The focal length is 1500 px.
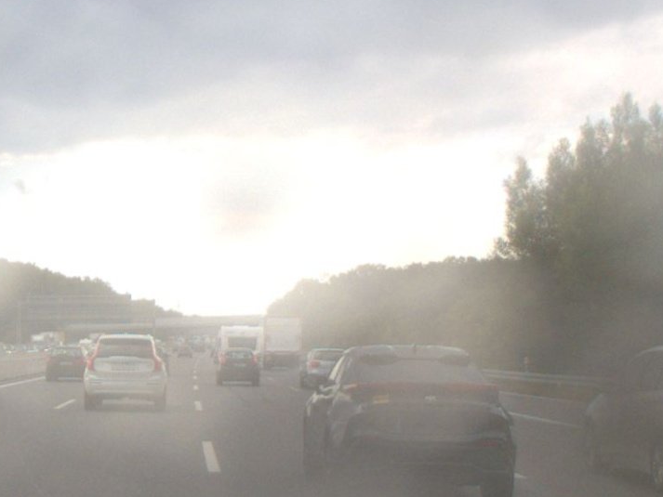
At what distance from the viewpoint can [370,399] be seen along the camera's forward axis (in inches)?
521

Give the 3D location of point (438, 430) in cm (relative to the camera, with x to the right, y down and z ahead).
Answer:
(92, 151, 1318)

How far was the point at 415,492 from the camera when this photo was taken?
528 inches

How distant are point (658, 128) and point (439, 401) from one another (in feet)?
151

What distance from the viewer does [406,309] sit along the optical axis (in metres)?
13.2

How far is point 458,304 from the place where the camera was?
43.5ft

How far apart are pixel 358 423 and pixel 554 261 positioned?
50273 millimetres

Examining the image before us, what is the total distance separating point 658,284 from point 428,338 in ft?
134

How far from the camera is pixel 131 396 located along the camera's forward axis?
33.4m

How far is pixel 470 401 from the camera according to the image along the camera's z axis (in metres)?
13.3

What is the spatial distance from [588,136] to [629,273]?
5.84m

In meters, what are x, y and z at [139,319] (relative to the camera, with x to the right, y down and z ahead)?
(-4.31, 1.51, 33.60)

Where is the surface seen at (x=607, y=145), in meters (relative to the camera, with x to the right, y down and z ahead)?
(9.92, -3.52, 56.16)

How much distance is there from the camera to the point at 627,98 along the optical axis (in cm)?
5684

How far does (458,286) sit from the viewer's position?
44.2 ft

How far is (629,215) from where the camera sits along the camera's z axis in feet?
171
